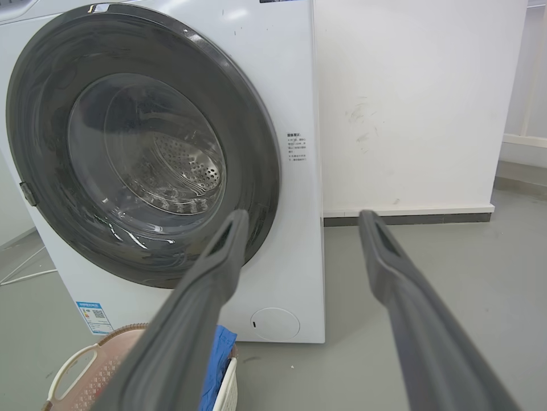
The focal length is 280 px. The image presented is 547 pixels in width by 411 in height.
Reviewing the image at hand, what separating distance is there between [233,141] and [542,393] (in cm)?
77.2

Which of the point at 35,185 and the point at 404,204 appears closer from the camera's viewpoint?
the point at 35,185

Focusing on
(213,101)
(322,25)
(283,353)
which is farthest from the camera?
(322,25)

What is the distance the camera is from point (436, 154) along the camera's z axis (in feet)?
3.243

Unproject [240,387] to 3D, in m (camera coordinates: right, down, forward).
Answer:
(-0.074, 0.400, 0.626)

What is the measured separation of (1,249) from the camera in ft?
3.961

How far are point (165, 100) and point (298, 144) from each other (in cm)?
23.6

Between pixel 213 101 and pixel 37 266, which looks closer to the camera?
pixel 213 101

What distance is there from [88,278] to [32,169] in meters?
0.274

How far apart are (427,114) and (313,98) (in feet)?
2.344

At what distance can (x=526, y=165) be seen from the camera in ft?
4.358

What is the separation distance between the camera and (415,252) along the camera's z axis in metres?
0.958

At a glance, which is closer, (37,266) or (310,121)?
(310,121)

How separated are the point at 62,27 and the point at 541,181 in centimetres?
173.7

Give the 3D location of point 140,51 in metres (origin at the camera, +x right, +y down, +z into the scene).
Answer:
(-0.191, -0.220, 0.413)

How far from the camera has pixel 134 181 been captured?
0.603m

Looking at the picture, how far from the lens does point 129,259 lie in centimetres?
58.4

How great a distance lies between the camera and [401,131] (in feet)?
3.209

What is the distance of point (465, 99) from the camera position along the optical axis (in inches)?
35.21

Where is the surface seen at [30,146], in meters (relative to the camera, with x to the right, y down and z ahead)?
(-0.427, -0.104, 0.515)

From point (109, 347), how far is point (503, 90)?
4.347 feet

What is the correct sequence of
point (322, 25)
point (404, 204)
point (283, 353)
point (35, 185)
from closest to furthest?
point (35, 185), point (283, 353), point (322, 25), point (404, 204)

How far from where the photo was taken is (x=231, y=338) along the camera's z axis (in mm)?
517
